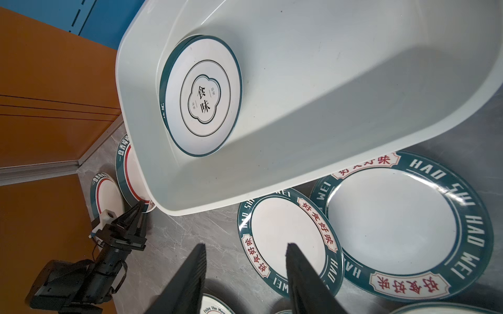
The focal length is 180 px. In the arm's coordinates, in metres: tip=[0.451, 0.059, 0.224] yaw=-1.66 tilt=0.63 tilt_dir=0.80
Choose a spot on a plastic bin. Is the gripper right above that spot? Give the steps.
Plastic bin: pixel (364, 76)
Spot straight below the gripper: (308, 176)
Offset right in the picture ≈ 0.065 m
Offset up in the picture ≈ 0.129 m
Picture right, in the arm's axes = (cos(yaw), sin(yaw)) = (cos(-1.66), sin(-1.66)) = (-0.089, -0.996)
Picture up, in the arm's axes = (-sin(yaw), cos(yaw)) = (0.996, -0.089)
Move = offset right × picture right + offset up × picture up = 0.065 × (-0.089, -0.996) + 0.129 × (0.996, -0.089) = (0.123, -0.076) m
New position = tip + move = (0.451, 0.059) + (0.123, -0.076) = (0.574, -0.017) m
Distance to move = √(0.123² + (-0.076)²) = 0.145 m
Lined up (within 0.02 m)? 0.145 ≥ 0.02, so no
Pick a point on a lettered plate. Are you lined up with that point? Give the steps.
Lettered plate: pixel (280, 218)
Spot straight below the gripper: (308, 176)
Offset right in the picture ≈ -0.041 m
Offset up in the picture ≈ -0.069 m
Picture right, in the arm's axes = (cos(yaw), sin(yaw)) = (cos(-1.66), sin(-1.66)) = (-0.089, -0.996)
Picture up, in the arm's axes = (-sin(yaw), cos(yaw)) = (0.996, -0.089)
Move = offset right × picture right + offset up × picture up = -0.041 × (-0.089, -0.996) + (-0.069) × (0.996, -0.089) = (-0.065, 0.047) m
New position = tip + move = (0.451, 0.059) + (-0.065, 0.047) = (0.386, 0.106) m
Distance to move = √((-0.065)² + 0.047²) = 0.080 m
Lined up (within 0.02 m)? 0.080 ≥ 0.02, so no
